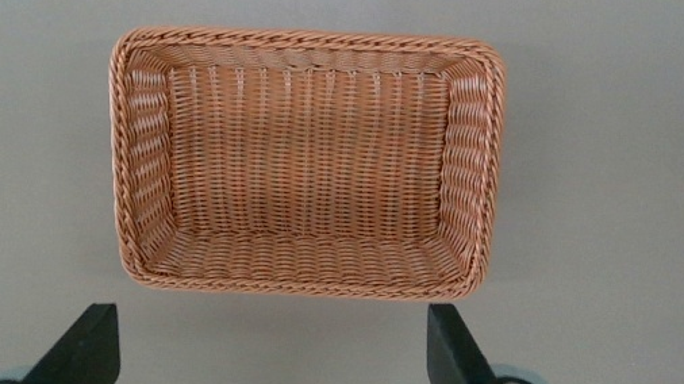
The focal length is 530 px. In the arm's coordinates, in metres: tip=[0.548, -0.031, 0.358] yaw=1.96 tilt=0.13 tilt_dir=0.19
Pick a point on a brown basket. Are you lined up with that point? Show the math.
Brown basket: pixel (316, 164)
Going straight down, the gripper lands at: (306, 100)
Offset right in the picture ≈ 0.010 m
Offset up in the picture ≈ -0.065 m
Picture right, in the arm's axes = (cos(yaw), sin(yaw)) = (cos(1.96), sin(1.96)) = (-0.379, 0.925)
Picture up, in the arm's axes = (-sin(yaw), cos(yaw)) = (-0.925, -0.379)
Move = offset right × picture right + offset up × picture up = 0.010 × (-0.379, 0.925) + (-0.065) × (-0.925, -0.379) = (0.056, 0.034) m
New position = tip + move = (0.548, -0.031) + (0.056, 0.034) = (0.604, 0.003) m
Distance to move = √(0.056² + 0.034²) = 0.066 m
Lined up (within 0.02 m)? 0.066 ≥ 0.02, so no
